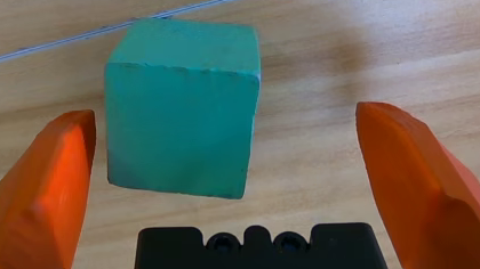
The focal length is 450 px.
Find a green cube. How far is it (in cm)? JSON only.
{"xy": [183, 78], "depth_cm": 11.5}
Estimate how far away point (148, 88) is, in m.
0.117
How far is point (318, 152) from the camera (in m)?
0.169
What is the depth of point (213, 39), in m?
0.133
